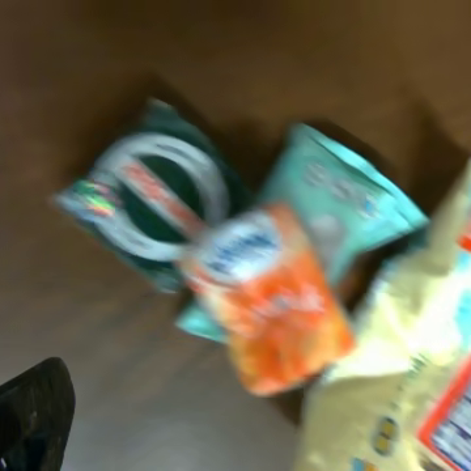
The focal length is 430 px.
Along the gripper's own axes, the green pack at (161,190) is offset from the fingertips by 5.1cm left, 1.2cm up and 10.2cm forward.
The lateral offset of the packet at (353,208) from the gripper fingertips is 3.8cm right.
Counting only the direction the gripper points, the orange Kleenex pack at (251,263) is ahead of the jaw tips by 8.2cm.
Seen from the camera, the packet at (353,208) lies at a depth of 21.8cm.
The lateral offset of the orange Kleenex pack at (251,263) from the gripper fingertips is 1.1cm left.
